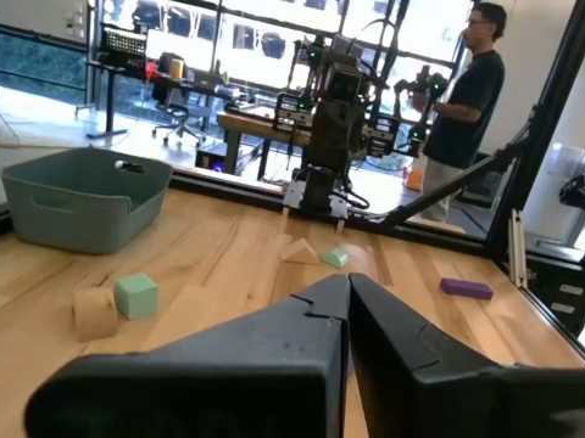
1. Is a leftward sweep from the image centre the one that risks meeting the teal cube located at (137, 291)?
yes
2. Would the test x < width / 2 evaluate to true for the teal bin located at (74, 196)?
yes
